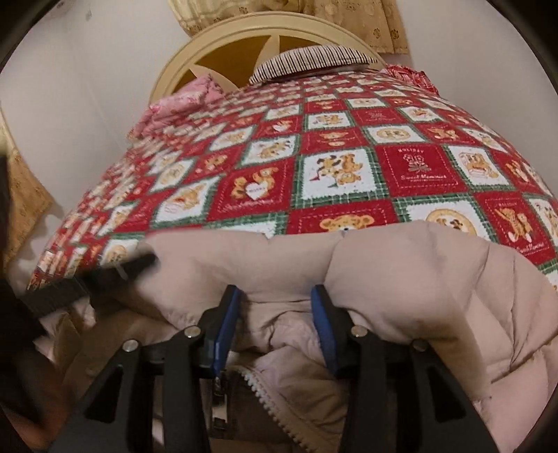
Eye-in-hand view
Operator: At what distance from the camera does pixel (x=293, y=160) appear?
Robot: 24.3 cm
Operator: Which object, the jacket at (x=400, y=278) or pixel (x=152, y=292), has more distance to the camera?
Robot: pixel (x=152, y=292)
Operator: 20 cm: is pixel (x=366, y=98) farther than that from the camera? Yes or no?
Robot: yes
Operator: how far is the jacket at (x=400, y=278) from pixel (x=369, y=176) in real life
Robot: 13.6 cm
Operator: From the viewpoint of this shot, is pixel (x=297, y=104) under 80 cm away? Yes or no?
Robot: yes
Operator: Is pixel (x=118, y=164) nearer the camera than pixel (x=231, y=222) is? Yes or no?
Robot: no
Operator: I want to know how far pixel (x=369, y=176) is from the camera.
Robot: 18.9 cm
